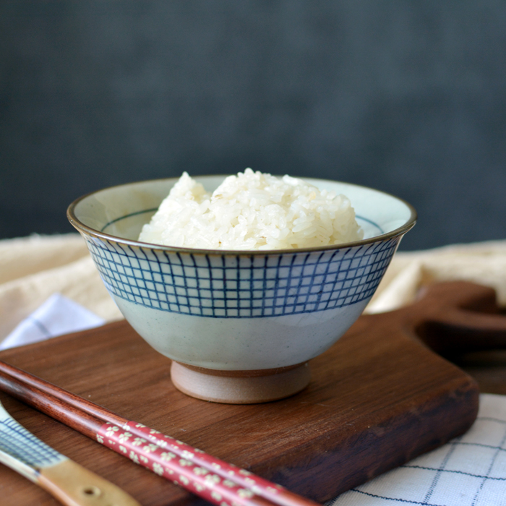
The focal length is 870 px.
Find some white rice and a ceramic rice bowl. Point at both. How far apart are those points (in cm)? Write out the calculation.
White rice: pixel (251, 216), depth ≈ 29.7 cm
Ceramic rice bowl: pixel (238, 291), depth ≈ 27.7 cm
Difference across the image ≈ 2.5 cm
Depth difference = 29.7 − 27.7 = 2.0 cm
Total distance = √(difference across the image² + depth difference²) = √(2.5² + 2.0²) = 3.2 cm
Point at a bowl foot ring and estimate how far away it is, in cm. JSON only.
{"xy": [240, 382], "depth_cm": 31.5}
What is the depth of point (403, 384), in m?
0.335
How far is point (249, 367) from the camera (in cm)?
30.1
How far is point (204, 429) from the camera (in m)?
0.299
